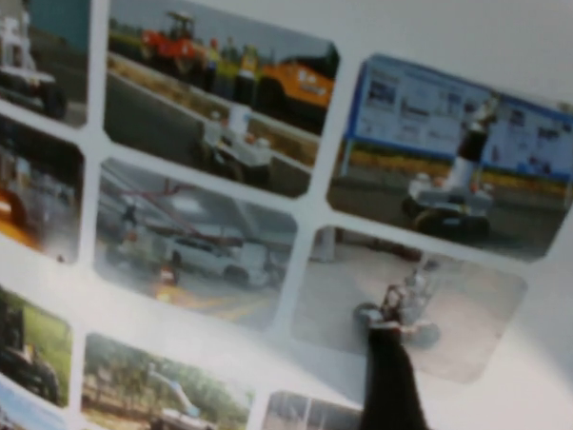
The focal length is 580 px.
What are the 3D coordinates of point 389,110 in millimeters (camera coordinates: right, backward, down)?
(17, -97, -17)

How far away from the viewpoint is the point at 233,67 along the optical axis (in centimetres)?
9.9

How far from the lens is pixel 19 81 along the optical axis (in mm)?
111

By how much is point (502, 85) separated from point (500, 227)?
25mm

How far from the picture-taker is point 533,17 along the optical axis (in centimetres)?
8.8

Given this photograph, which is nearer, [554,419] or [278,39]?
[278,39]

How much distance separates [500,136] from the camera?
96 mm

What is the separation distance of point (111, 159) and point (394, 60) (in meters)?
0.056

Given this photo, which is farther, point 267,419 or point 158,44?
point 267,419

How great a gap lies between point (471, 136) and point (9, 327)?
113 millimetres

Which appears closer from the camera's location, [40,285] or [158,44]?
[158,44]

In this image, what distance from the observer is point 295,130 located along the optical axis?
0.101m

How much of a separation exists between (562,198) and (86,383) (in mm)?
110

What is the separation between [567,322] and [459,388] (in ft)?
0.083

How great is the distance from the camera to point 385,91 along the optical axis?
0.096m

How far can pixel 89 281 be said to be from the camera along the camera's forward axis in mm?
125

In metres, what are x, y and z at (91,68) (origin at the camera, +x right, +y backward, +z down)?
(-0.035, -0.105, -0.026)

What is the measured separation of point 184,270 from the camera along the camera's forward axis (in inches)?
4.63

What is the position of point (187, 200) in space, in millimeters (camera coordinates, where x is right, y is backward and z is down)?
(-19, -111, -3)

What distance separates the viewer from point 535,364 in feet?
0.368

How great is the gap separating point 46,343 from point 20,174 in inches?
1.65
